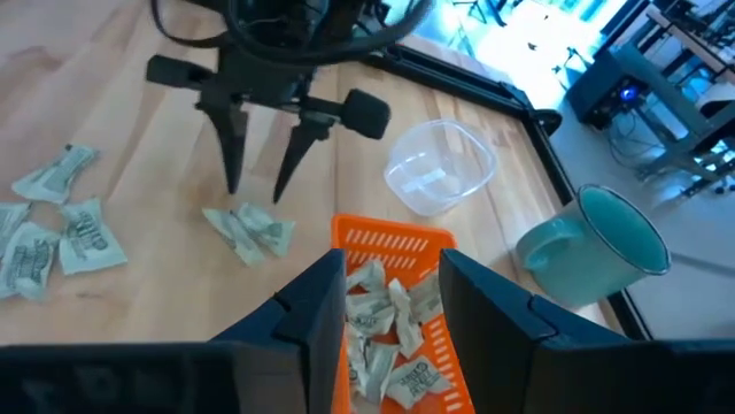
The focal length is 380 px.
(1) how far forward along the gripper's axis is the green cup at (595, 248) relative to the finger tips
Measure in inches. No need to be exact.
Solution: Around 9 inches.
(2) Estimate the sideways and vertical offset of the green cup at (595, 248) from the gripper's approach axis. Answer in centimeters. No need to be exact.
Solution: Right 21 centimeters, down 11 centimeters.
